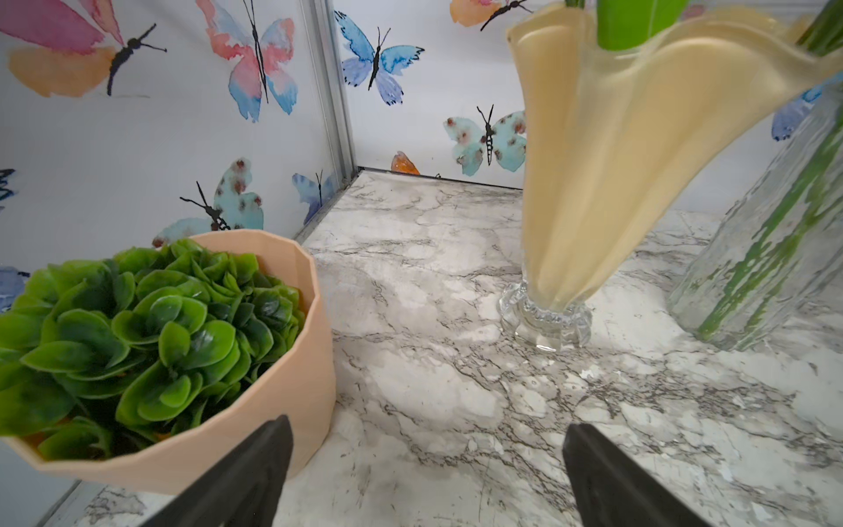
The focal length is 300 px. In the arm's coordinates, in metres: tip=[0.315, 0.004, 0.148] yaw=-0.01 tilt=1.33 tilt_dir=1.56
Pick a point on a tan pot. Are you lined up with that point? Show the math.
Tan pot: at (294, 387)
Going straight down, the gripper lands: below the image
Gap right in the image ≈ -0.065 m
Gap up in the image ≈ 0.037 m
Image right, in the arm's axes = (cos(yaw), sin(yaw)) = (cos(-0.01), sin(-0.01)) = (1.000, -0.010)
Image up, in the arm's axes = (-sin(yaw), cos(yaw)) = (0.010, 1.000)
Move = gap right × image right + gap up × image up = -0.065 × (1.000, -0.010) + 0.037 × (0.010, 1.000) = (-0.065, 0.038) m
Goal = tip + move = (0.315, 0.004) + (-0.065, 0.038) = (0.250, 0.042) m
Length of the move = √((-0.065)² + 0.038²) = 0.075 m
Lined up (within 0.02 m)? 0.075 ≥ 0.02, so no
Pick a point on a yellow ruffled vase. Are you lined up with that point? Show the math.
Yellow ruffled vase: at (593, 160)
Going straight down, the gripper lands: below the image
Gap right in the image ≈ 0.086 m
Gap up in the image ≈ 0.111 m
Image right, in the arm's axes = (cos(yaw), sin(yaw)) = (cos(-0.01), sin(-0.01)) = (1.000, -0.010)
Image up, in the arm's axes = (-sin(yaw), cos(yaw)) = (0.010, 1.000)
Move = gap right × image right + gap up × image up = 0.086 × (1.000, -0.010) + 0.111 × (0.010, 1.000) = (0.087, 0.110) m
Goal = tip + move = (0.315, 0.004) + (0.087, 0.110) = (0.402, 0.114) m
Length of the move = √(0.087² + 0.110²) = 0.140 m
Lined up (within 0.02 m)? 0.140 ≥ 0.02, so no
